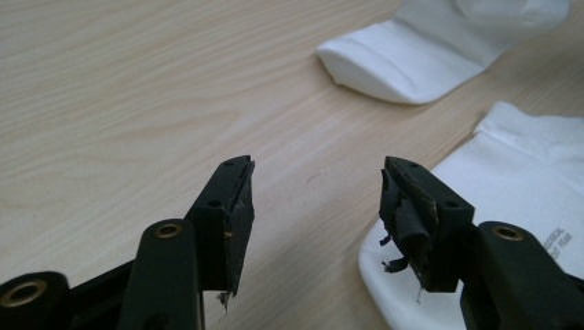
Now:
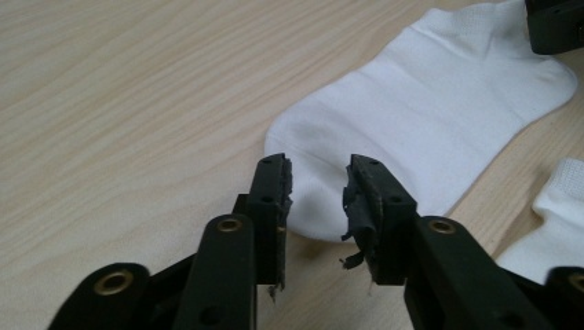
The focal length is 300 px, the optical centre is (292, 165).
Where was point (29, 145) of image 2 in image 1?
[109, 66]
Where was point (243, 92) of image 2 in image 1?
[267, 48]
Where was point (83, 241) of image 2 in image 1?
[150, 125]
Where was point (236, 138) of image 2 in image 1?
[261, 75]
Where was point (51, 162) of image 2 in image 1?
[126, 78]
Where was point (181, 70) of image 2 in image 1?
[221, 31]
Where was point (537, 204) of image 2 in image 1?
[476, 129]
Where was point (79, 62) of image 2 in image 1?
[144, 19]
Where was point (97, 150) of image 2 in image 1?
[159, 73]
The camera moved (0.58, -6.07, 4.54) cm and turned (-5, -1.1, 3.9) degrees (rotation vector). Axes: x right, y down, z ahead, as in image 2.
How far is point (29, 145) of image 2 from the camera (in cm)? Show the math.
In image 1: (109, 66)
Lens distortion: small
With the camera's turn undone = (109, 66) rotated by (5, 1.1, -3.9) degrees = (104, 50)
Parallax in y = 50 - 145 = -95 px
Pixels from centre = 50 - 165 = -115 px
Depth = (focal length * move down - pixels from centre * move ahead) / parallax = (300 * (-6.07) - (-115) * 4.54) / (-95) = (-1821 - (-522.1)) / (-95) = -1298.9 / (-95) = 13.7 cm
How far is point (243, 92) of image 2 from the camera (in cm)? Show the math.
In image 1: (267, 48)
Lens distortion: small
With the camera's turn undone = (267, 48) rotated by (5, 1.1, -3.9) degrees = (263, 19)
Parallax in y = 19 - 92 = -73 px
Pixels from centre = 19 - 165 = -146 px
Depth = (focal length * move down - pixels from centre * move ahead) / parallax = (300 * (-6.07) - (-146) * 4.54) / (-73) = (-1821 - (-662.84)) / (-73) = -1158.16 / (-73) = 15.9 cm
